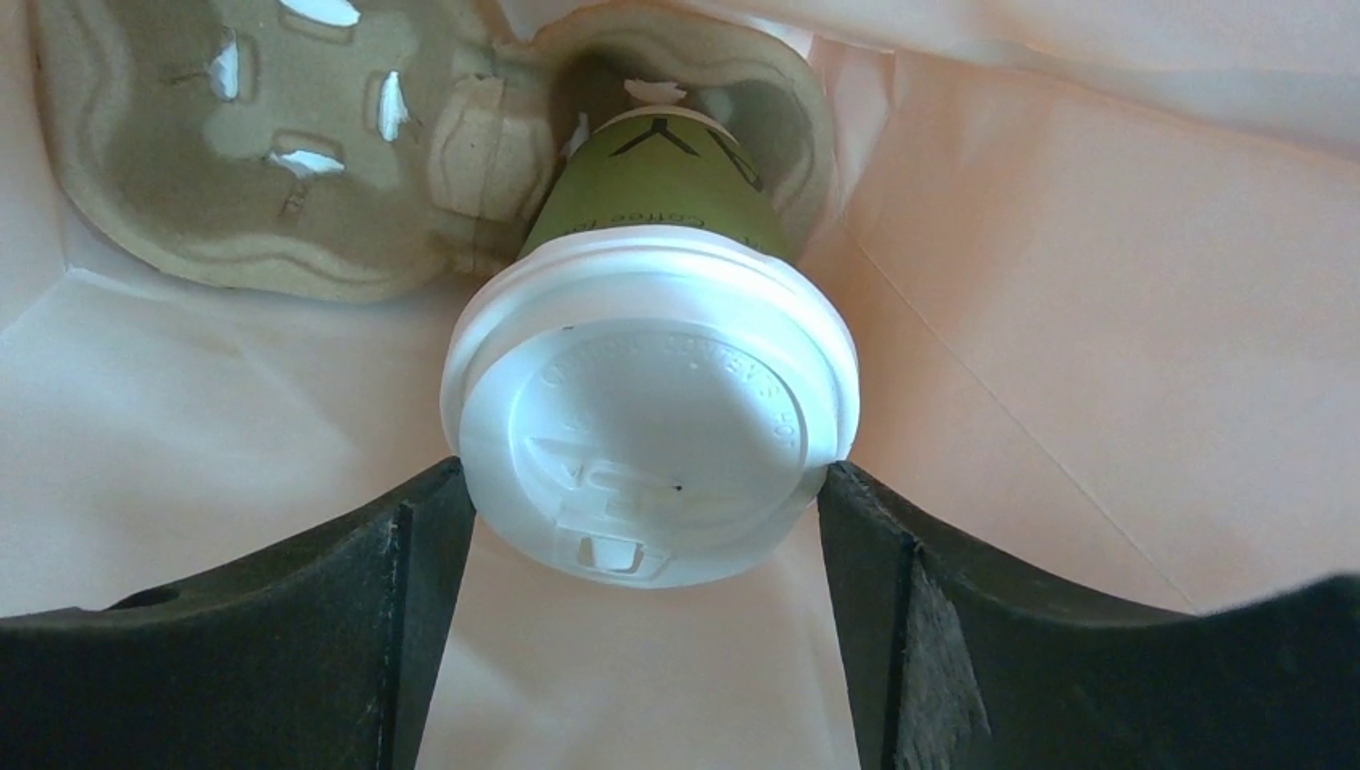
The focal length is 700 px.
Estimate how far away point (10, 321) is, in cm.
22.0
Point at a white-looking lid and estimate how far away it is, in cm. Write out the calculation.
Position in the image: (648, 401)
Edge pixels: (441, 406), (858, 406)
Apparent size = 858 - 441 = 417 px
Real size ≈ 8.1 cm
Distance = focal length · real size / apparent size = 700 · 8.1 / 417 = 13.6 cm
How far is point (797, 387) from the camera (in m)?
0.126
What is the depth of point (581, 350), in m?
0.123
